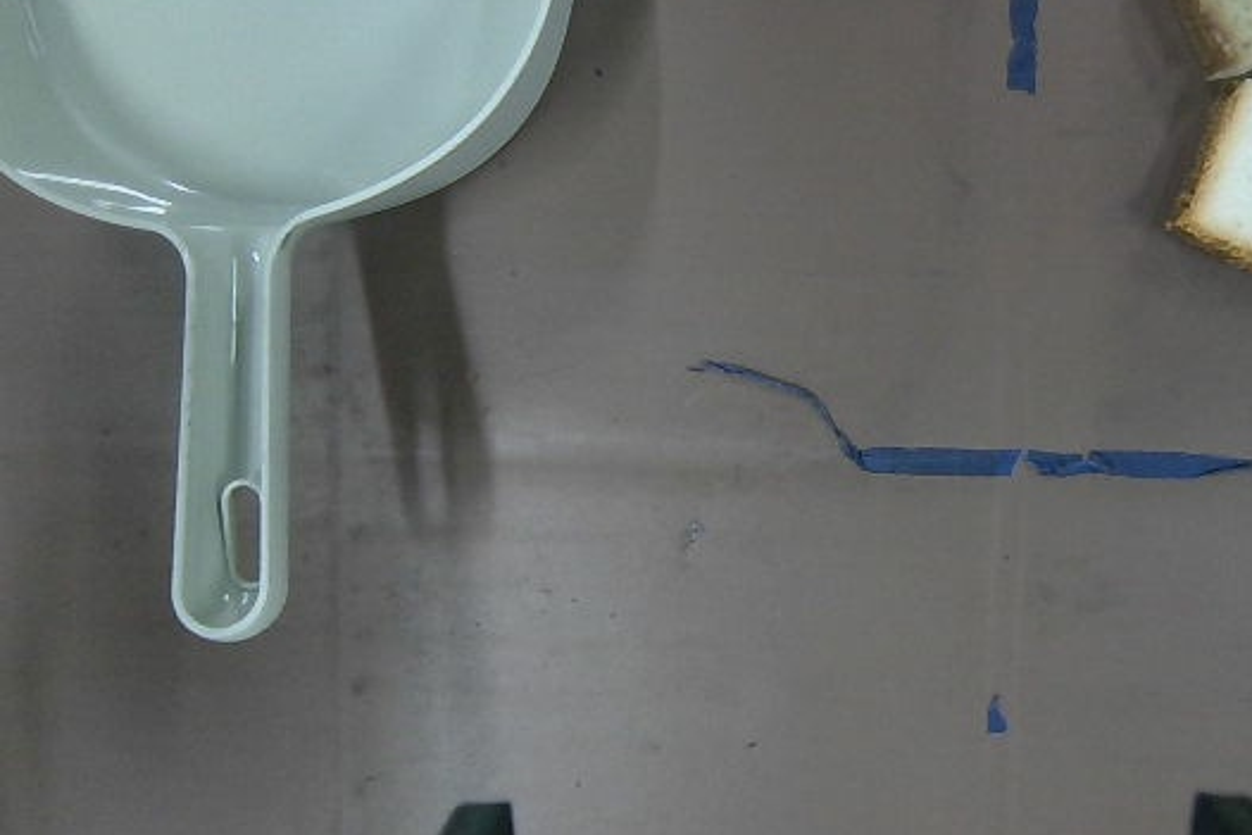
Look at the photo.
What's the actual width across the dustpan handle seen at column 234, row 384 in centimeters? Approximately 3.1 cm
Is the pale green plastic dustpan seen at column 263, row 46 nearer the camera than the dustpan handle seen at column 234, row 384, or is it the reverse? The dustpan handle
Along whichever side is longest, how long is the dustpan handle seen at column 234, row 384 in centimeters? Approximately 12.8 cm
